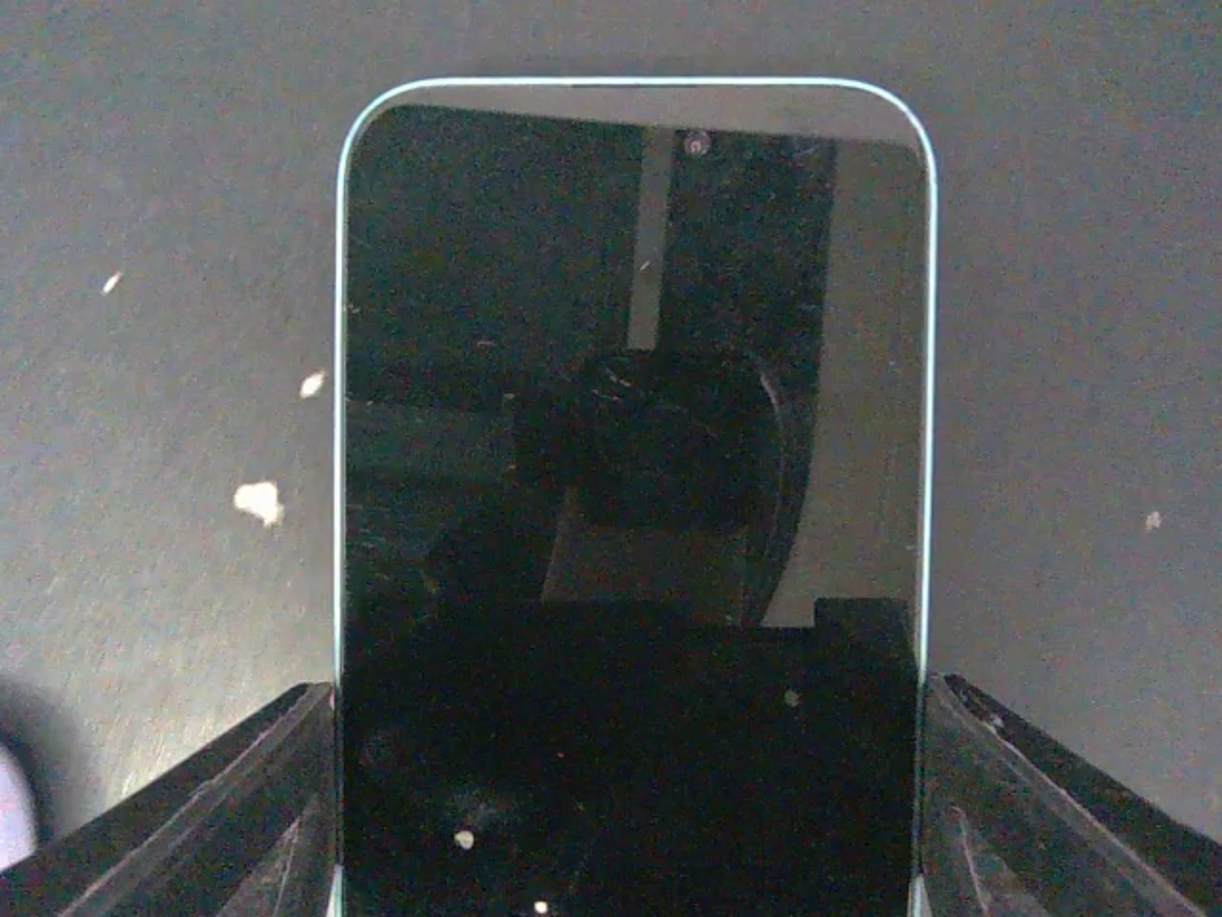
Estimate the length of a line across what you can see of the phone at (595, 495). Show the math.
Real span ≈ 7.1 cm
Edges: (336, 494), (928, 497)
Apparent span = √((928 − 336)² + (497 − 494)²) = 592 px
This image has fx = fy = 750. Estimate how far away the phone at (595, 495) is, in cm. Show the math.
Depth = focal length × real span / apparent span = 750 × 7.1 / 592 = 9.0 cm
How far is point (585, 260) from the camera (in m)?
0.09
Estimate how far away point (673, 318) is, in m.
0.09
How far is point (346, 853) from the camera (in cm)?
8.9
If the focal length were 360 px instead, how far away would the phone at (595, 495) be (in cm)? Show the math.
Depth = focal length × real span / apparent span = 360 × 7.1 / 592 = 4.3 cm
